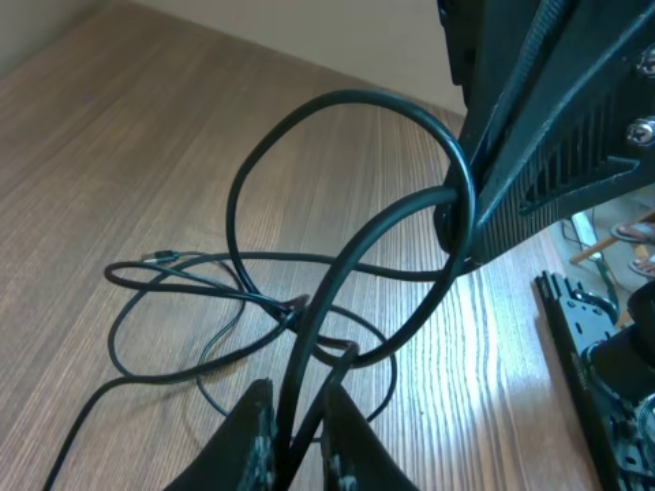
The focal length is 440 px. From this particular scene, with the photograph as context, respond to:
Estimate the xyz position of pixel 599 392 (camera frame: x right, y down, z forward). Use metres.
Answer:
(0.278, 0.150, 0.466)

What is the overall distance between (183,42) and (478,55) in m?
0.724

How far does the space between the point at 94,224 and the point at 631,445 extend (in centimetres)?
56.4

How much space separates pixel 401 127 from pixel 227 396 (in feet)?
1.820

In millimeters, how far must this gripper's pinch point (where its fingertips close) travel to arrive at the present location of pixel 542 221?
79

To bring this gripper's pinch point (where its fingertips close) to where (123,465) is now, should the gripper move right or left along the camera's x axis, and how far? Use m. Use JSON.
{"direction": "left", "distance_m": 0.140}

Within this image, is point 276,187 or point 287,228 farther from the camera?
point 276,187

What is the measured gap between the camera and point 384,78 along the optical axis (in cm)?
83.5

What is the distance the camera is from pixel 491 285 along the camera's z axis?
56.7 centimetres

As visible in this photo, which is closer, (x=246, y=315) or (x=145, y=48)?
(x=246, y=315)

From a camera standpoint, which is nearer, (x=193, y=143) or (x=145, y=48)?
(x=193, y=143)

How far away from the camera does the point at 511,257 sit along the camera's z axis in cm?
61.9

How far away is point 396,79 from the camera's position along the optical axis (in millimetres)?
835

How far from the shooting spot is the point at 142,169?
1.645ft

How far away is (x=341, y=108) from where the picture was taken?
740mm

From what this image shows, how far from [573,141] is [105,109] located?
57.4cm

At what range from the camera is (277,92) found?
0.713 meters

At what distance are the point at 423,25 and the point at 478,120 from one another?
0.750m

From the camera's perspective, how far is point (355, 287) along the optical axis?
490 millimetres

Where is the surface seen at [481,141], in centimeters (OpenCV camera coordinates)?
(3.7, -2.5, 10.9)

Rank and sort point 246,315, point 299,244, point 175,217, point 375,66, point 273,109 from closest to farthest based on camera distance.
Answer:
point 246,315 < point 175,217 < point 299,244 < point 273,109 < point 375,66

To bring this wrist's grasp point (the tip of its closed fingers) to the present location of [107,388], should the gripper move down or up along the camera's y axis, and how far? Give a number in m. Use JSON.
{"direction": "down", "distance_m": 0.078}

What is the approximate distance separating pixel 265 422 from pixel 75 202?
1.467 feet

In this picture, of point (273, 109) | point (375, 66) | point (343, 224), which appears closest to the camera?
point (343, 224)

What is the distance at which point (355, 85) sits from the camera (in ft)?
2.670

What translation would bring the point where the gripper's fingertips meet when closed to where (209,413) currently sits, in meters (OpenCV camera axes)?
(-0.089, 0.102, 0.255)

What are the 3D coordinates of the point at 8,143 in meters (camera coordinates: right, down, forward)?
(-0.349, -0.112, 0.462)
